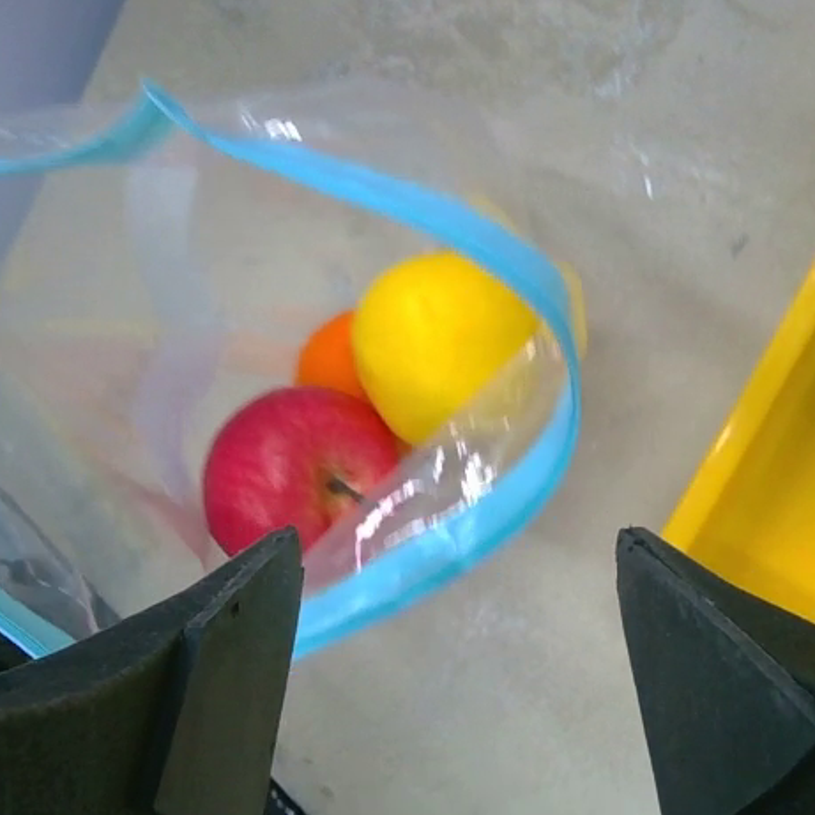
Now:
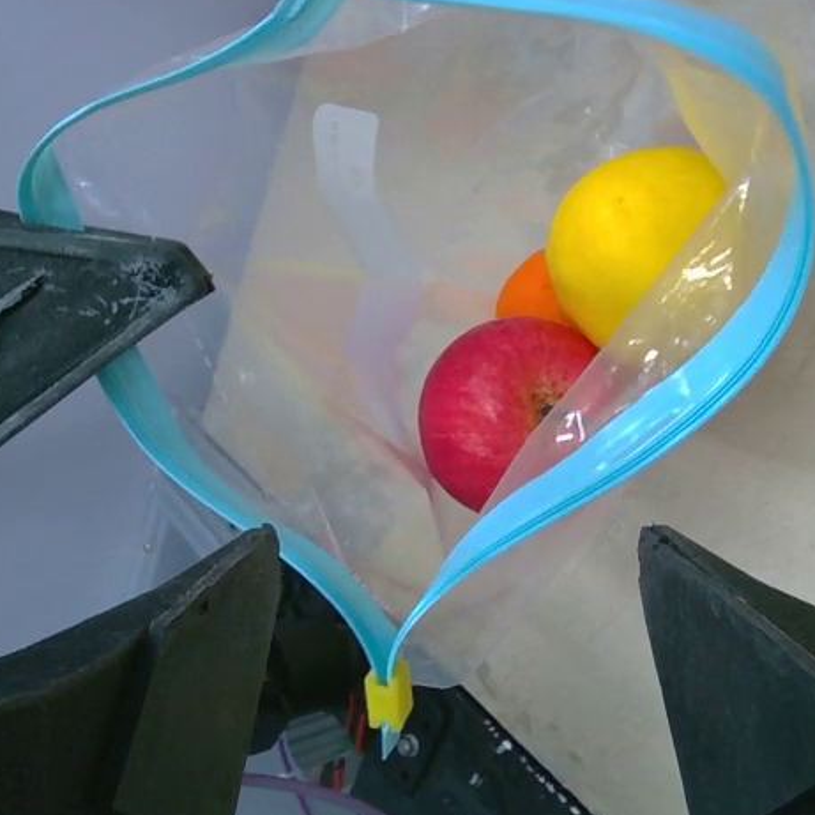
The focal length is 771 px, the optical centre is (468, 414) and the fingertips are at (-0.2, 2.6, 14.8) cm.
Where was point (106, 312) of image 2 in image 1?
out of view
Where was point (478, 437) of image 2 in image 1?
[261, 508]
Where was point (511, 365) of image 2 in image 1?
[302, 440]
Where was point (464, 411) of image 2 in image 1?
[249, 480]
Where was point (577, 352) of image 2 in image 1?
[368, 431]
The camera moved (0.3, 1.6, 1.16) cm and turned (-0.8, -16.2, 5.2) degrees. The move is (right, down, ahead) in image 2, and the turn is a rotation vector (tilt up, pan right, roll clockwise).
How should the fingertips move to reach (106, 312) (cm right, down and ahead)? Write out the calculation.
In image 1: out of view, so can't triangulate
Depth by eye ≈ 17.7 cm
Right of the camera = (x - centre x) * depth / focal length = (106 - 468) * 17.7 / 771 = -8.3 cm
Down from the camera = (y - centre y) * depth / focal length = (312 - 414) * 17.7 / 771 = -2.3 cm
From the fingertips = (right, down, depth) - fingertips = (-8.3, -2.3, 17.7) - (-0.2, 2.6, 14.8) = (-8.1, -4.9, 2.9) cm
Would the fingertips close on that exact spot? no
